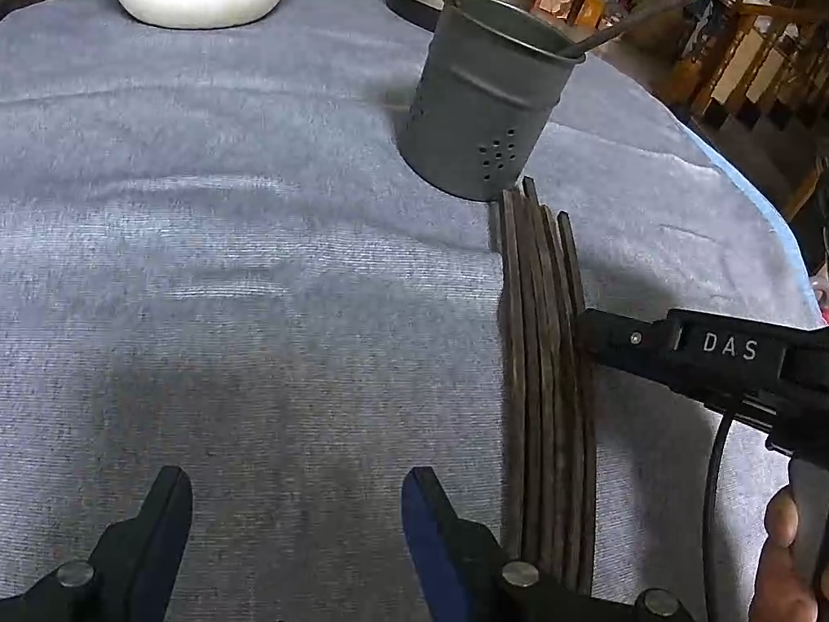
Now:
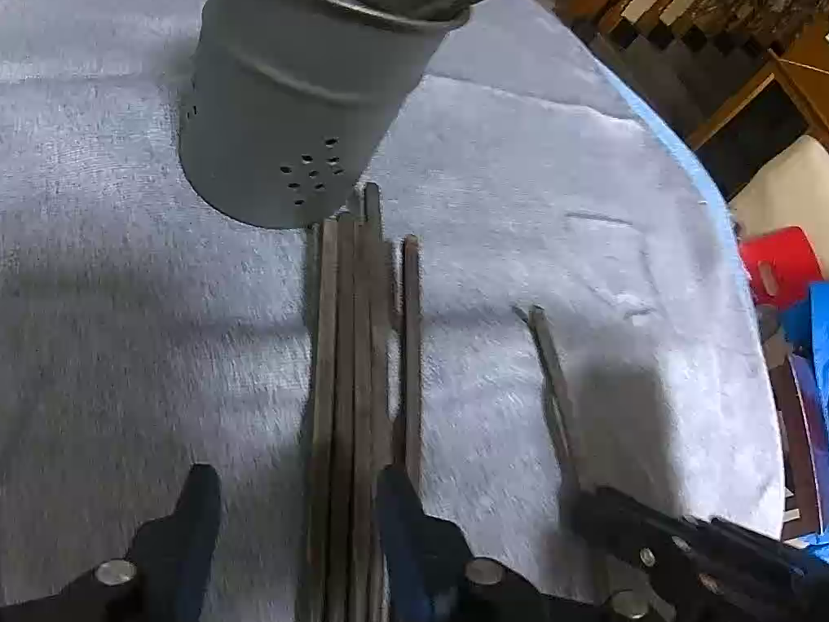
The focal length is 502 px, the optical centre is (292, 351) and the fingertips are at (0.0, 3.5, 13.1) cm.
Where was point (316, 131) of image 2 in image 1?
[502, 124]
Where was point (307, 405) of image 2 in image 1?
[503, 291]
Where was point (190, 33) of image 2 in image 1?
[388, 80]
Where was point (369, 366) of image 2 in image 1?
[540, 274]
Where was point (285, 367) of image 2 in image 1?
[487, 268]
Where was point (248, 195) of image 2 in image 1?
[454, 169]
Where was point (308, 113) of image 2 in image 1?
[498, 111]
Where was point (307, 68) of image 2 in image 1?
[497, 80]
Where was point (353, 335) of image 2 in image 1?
[528, 255]
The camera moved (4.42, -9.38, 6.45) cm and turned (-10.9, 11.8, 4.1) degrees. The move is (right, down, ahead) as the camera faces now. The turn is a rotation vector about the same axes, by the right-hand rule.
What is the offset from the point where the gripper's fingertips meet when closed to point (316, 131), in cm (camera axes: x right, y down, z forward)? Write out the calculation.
Same point in image 1: (502, 124)
Lens distortion: too large to triangulate
Depth ~ 14.4 cm
Right of the camera ~ 0.8 cm
Down from the camera ~ -6.8 cm
From the fingertips = (right, down, depth) - fingertips = (0.8, -6.8, 14.4) - (0.0, 3.5, 13.1) = (0.8, -10.3, 1.3) cm
Would the fingertips close on that exact spot? no
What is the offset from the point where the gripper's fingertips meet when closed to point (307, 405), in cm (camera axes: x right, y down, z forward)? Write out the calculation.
Same point in image 1: (503, 291)
Lens distortion: small
With the camera's turn undone = (503, 291) rotated by (10.9, -11.8, -4.1) degrees = (388, 186)
Disparity in y = 186 - 405 = -219 px
Pixels from centre = 186 - 351 = -165 px
Depth = (focal length * move down - pixels from centre * move ahead) / disparity = (502 * (-9.38) - (-165) * 6.45) / (-219) = (-4708.76 - (-1064.25)) / (-219) = -3644.51 / (-219) = 16.6 cm
Right of the camera = (x - centre x) * depth / focal length = (307 - 292) * 16.6 / 502 = 0.5 cm
Down from the camera = (y - centre y) * depth / focal length = (405 - 351) * 16.6 / 502 = 1.8 cm
From the fingertips = (right, down, depth) - fingertips = (0.5, 1.8, 16.6) - (0.0, 3.5, 13.1) = (0.5, -1.7, 3.5) cm
Would the fingertips close on that exact spot? no
